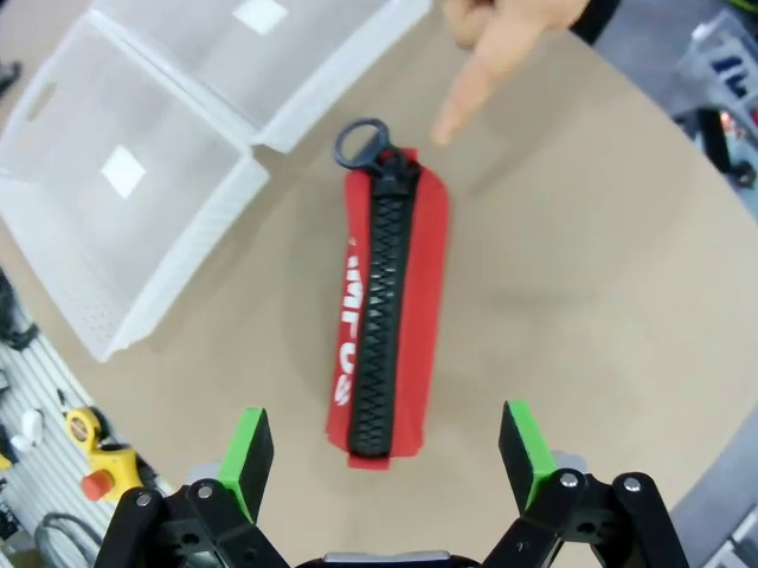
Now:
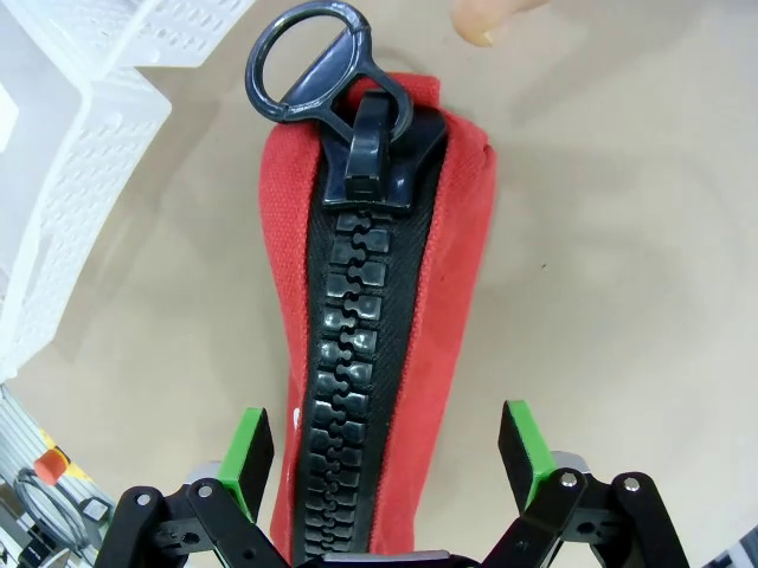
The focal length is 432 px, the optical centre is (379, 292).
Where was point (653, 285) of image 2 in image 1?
[556, 262]
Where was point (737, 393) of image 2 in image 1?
[645, 335]
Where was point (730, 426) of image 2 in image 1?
[649, 363]
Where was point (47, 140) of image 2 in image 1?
[170, 192]
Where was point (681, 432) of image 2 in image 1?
[608, 367]
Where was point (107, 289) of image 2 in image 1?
[208, 293]
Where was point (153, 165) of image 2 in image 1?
[253, 210]
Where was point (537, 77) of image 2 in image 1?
[471, 154]
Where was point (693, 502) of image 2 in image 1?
[642, 434]
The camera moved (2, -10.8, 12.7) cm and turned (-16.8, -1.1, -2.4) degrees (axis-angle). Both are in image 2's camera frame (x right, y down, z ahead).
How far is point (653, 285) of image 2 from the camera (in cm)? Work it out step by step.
In image 1: (556, 262)
Lens distortion: too large to triangulate
Estimated depth ≈ 18.0 cm
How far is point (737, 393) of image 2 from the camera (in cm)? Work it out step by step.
In image 1: (645, 335)
Lens distortion: too large to triangulate
Estimated depth ≈ 19.0 cm
